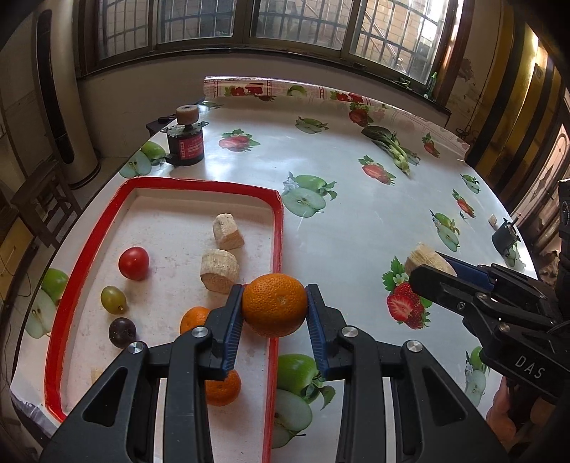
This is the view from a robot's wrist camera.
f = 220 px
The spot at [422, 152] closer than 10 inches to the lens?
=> Nope.
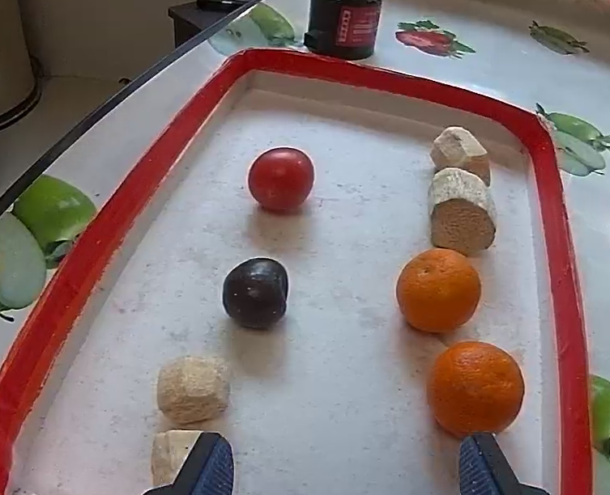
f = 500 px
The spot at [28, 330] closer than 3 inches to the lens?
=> Nope.
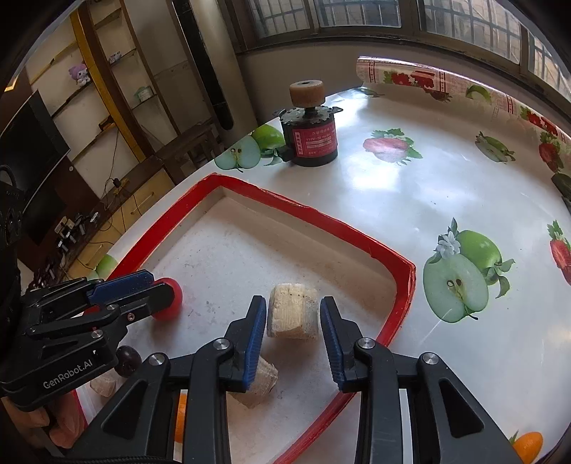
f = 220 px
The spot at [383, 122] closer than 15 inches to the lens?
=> Yep.
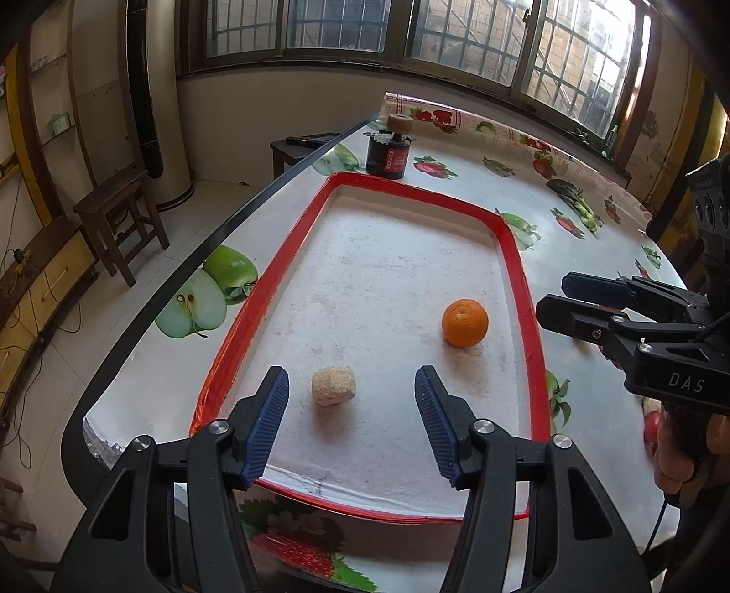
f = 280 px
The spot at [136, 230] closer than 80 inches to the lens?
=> Yep.
